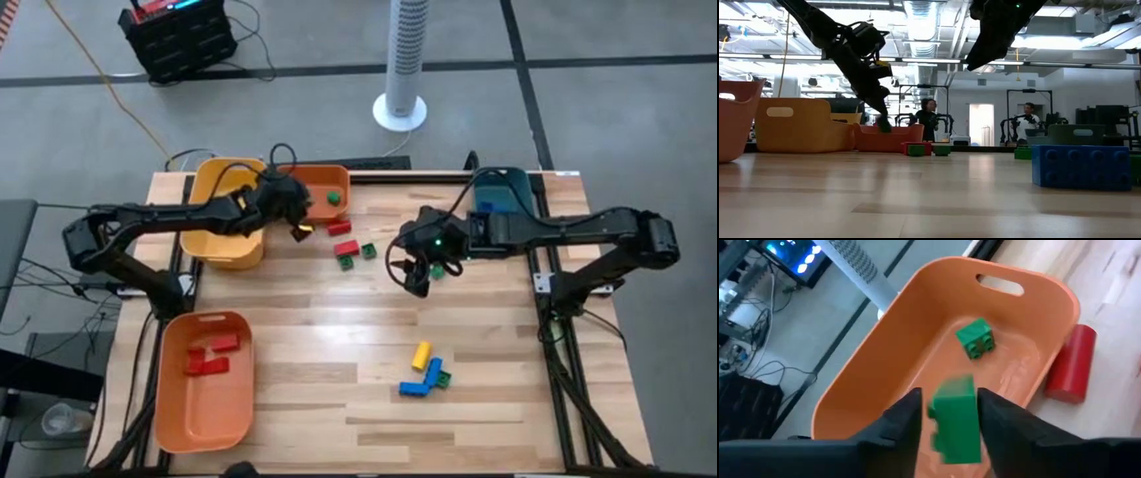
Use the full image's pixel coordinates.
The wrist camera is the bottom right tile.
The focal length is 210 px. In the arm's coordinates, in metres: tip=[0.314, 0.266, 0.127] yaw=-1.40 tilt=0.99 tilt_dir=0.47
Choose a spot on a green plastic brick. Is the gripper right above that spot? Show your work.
Green plastic brick: at (954, 420)
Spot straight below the gripper: (951, 398)
Error right in the picture: about 0.004 m
Error up in the picture: about -0.015 m
Picture right, in the arm's axes = (cos(yaw), sin(yaw)) = (cos(-1.40), sin(-1.40)) = (0.170, -0.985)
Picture up, in the arm's axes = (-sin(yaw), cos(yaw)) = (0.985, 0.170)
Move = error right * picture right + error up * picture up = 0.004 * (0.170, -0.985) + (-0.015) * (0.985, 0.170) = (-0.014, -0.006) m
Target = tip + move = (0.314, 0.266) + (-0.014, -0.006) = (0.300, 0.260) m
Distance to move = sqrt((-0.014)^2 + (-0.006)^2) = 0.015 m
Lined up (within 0.02 m)? 0.015 < 0.02, so yes
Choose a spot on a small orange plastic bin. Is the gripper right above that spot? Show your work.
Small orange plastic bin: at (916, 326)
Spot straight below the gripper: (951, 398)
Error right in the picture: about -0.054 m
Error up in the picture: about 0.114 m
Picture right, in the arm's axes = (cos(yaw), sin(yaw)) = (cos(-1.40), sin(-1.40)) = (0.170, -0.985)
Picture up, in the arm's axes = (-sin(yaw), cos(yaw)) = (0.985, 0.170)
Move = error right * picture right + error up * picture up = -0.054 * (0.170, -0.985) + 0.114 * (0.985, 0.170) = (0.103, 0.073) m
Target = tip + move = (0.314, 0.266) + (0.103, 0.073) = (0.417, 0.339) m
Distance to move = sqrt(0.103^2 + 0.073^2) = 0.126 m
Lined up (within 0.02 m)? 0.126 >= 0.02, so no
